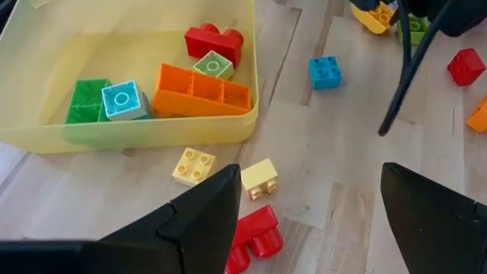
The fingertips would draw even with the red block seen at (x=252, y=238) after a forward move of 113 millimeters.
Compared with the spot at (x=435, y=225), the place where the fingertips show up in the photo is higher.
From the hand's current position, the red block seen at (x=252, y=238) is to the left.
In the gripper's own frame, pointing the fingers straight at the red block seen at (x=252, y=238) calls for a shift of 39 millimeters to the left and 126 millimeters down.
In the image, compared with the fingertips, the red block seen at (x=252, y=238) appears lower.
